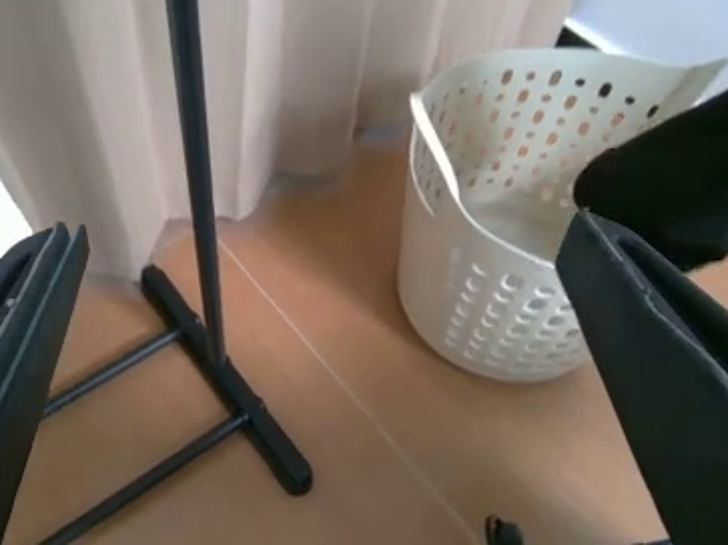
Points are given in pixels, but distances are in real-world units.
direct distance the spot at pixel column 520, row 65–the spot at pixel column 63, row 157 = 24.3 in
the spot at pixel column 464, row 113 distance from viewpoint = 37.4 in
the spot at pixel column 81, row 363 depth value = 35.5 in
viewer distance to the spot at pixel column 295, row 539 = 32.0 in
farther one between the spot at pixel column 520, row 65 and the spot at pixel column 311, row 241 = the spot at pixel column 311, row 241
